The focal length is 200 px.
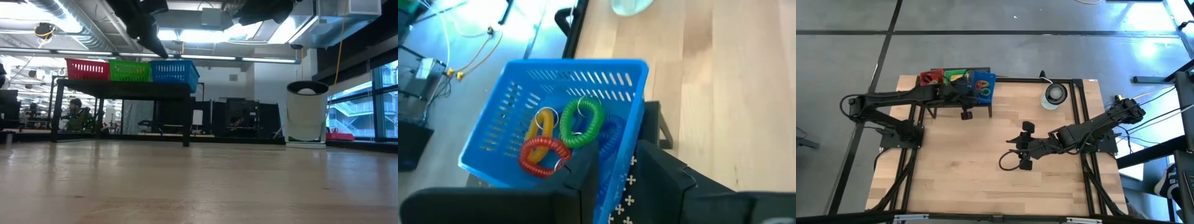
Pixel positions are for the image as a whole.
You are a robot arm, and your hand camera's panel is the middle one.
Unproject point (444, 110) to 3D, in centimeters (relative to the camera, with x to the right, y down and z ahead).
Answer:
(-174.0, -4.0, 224.4)

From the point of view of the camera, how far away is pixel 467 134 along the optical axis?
1896 millimetres

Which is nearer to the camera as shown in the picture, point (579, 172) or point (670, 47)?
point (579, 172)

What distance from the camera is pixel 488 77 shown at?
6.869ft

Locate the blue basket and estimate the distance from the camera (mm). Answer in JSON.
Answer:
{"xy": [504, 124], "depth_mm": 214}

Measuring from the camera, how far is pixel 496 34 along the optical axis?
2.364 m

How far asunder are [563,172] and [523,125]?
0.177m

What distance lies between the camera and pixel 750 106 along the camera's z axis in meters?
0.286

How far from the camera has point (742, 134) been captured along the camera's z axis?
0.911ft

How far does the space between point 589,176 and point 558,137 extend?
0.141 m

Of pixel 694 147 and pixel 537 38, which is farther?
pixel 537 38

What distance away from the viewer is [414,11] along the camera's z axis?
137.88 inches

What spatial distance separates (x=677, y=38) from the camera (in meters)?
0.378

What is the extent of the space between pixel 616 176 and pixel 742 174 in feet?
0.719

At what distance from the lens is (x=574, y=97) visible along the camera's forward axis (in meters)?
0.210

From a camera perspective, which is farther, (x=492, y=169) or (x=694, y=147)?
(x=694, y=147)

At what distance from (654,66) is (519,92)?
25.6cm

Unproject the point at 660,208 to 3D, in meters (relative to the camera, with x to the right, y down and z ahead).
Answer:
(0.023, 0.035, 0.075)
